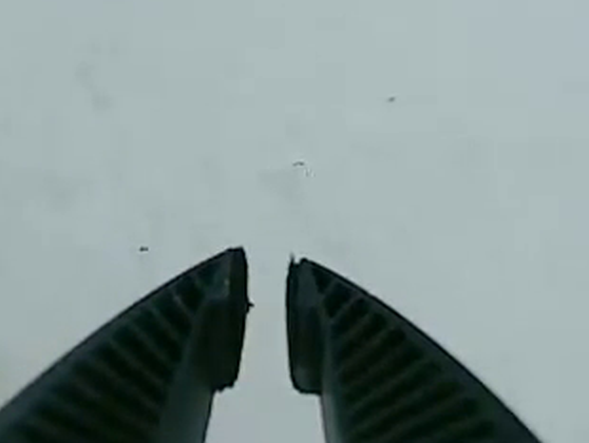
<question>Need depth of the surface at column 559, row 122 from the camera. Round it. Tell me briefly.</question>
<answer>The surface at column 559, row 122 is at a depth of 25 centimeters.</answer>
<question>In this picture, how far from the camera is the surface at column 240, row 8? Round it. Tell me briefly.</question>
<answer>The distance between the lens and the surface at column 240, row 8 is 26 centimeters.</answer>
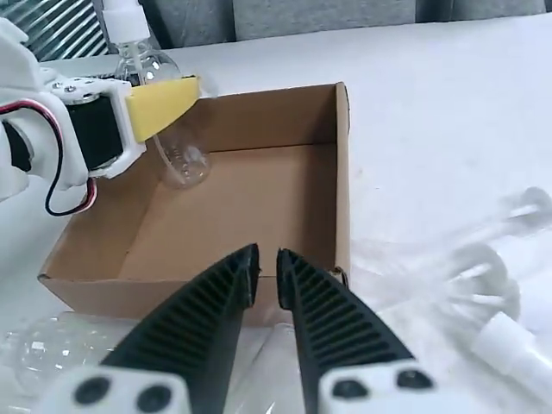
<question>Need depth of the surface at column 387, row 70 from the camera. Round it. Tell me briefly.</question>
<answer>The surface at column 387, row 70 is at a depth of 37 centimeters.</answer>
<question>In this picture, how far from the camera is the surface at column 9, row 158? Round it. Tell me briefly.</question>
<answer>The distance between the lens and the surface at column 9, row 158 is 17 centimeters.</answer>
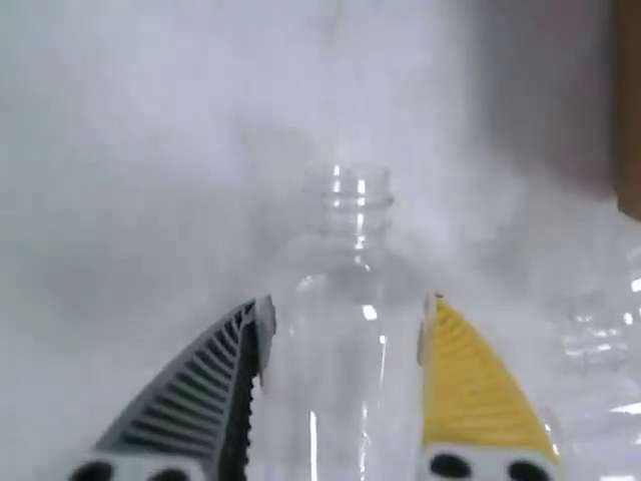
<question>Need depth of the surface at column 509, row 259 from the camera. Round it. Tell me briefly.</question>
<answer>The surface at column 509, row 259 is at a depth of 13 centimeters.</answer>
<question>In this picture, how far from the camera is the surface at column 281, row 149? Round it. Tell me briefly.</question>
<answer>The distance between the lens and the surface at column 281, row 149 is 12 centimeters.</answer>
